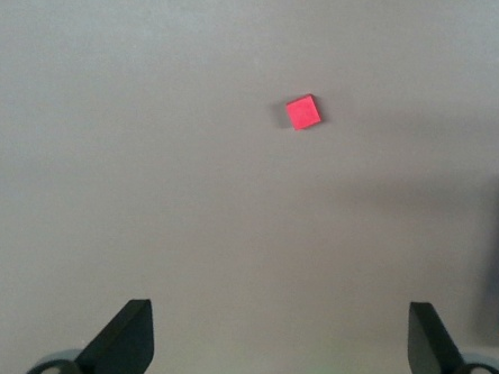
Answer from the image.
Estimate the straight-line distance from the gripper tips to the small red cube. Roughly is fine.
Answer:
approximately 43 centimeters
